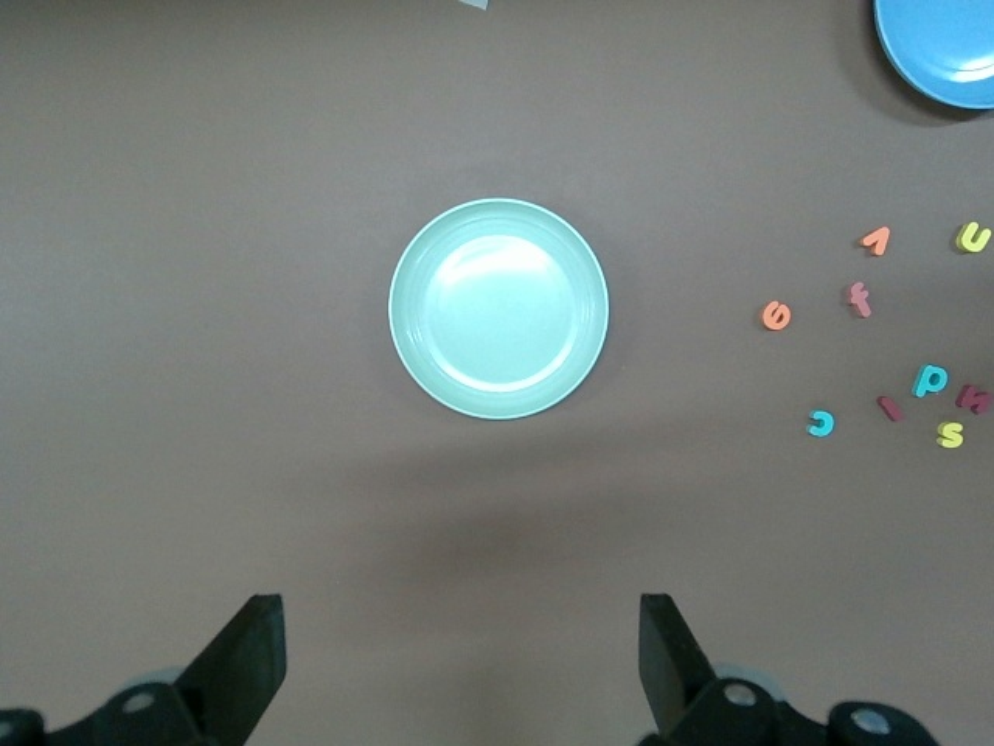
How far to go forward till I'm level with the plate seen at <499, 288> (centimeters)? A rough figure will do. Answer: approximately 40 cm
vertical offset of the plate seen at <499, 288> from the tool axis in the gripper's own frame (centimeters)? A rough figure will do. Answer: up 11 cm
